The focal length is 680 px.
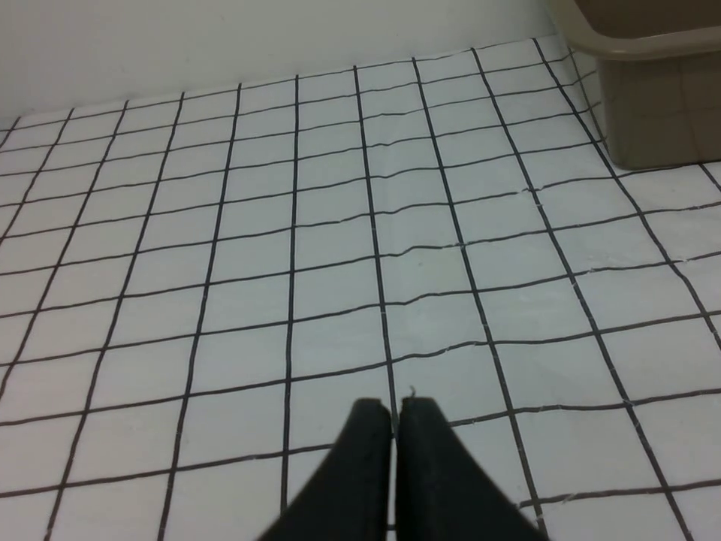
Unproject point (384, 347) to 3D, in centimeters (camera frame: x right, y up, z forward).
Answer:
(1.1, -3.7, 32.1)

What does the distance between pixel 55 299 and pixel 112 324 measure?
4.8cm

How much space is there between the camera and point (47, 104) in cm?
57.9

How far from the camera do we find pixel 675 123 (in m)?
0.36

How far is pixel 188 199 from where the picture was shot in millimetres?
448

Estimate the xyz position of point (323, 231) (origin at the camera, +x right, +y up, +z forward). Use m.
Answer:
(-0.022, 0.023, 0.399)

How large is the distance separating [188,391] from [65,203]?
21.6cm

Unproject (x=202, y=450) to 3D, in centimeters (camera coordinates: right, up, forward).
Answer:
(-6.8, -7.7, 29.3)

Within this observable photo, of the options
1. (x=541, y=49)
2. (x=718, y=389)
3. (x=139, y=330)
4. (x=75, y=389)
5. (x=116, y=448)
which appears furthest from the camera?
(x=541, y=49)

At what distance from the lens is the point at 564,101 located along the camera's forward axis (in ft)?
1.54

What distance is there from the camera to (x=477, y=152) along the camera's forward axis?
1.439ft

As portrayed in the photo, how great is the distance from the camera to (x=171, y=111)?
0.55 metres

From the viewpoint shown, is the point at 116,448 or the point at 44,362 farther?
the point at 44,362

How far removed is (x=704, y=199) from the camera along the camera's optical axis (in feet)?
1.20

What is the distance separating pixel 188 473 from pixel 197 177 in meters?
0.24

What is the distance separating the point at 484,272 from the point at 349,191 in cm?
11.7

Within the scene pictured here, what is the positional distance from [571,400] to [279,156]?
0.901 feet

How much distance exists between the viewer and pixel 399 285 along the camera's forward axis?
35.3 cm

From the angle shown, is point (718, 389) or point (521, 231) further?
point (521, 231)

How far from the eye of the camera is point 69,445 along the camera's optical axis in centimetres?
30.6

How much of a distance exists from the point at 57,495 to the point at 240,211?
0.654 ft

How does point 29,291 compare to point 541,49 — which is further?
point 541,49

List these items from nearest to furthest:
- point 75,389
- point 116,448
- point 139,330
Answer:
point 116,448, point 75,389, point 139,330
